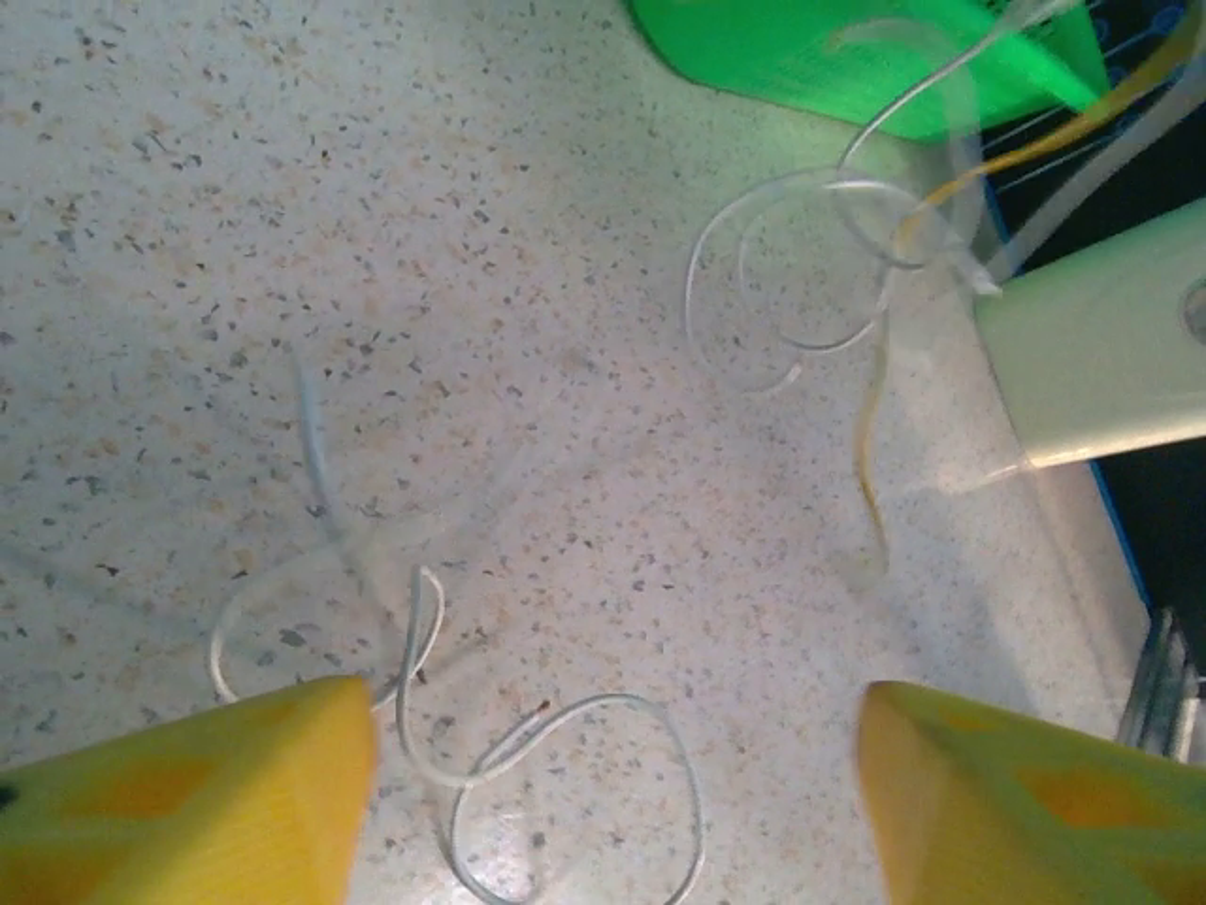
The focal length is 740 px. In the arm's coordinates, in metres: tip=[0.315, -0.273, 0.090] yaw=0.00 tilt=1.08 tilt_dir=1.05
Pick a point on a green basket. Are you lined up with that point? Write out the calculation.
Green basket: pixel (760, 48)
Where the gripper would land if it went straight down: (351, 732)
Error right in the picture ≈ 0.102 m
Error up in the picture ≈ 0.239 m
Picture right, in the arm's axes = (cos(yaw), sin(yaw)) = (cos(0.00), sin(0.00)) = (1.000, 0.000)
Picture up, in the arm's axes = (-sin(yaw), cos(yaw)) = (0.000, 1.000)
Move = error right × picture right + error up × picture up = 0.102 × (1.000, 0.000) + 0.239 × (0.000, 1.000) = (0.102, 0.239) m
Goal = tip + move = (0.315, -0.273) + (0.102, 0.239) = (0.417, -0.034) m
Distance to move = √(0.102² + 0.239²) = 0.260 m
Lined up (within 0.02 m)? 0.260 ≥ 0.02, so no
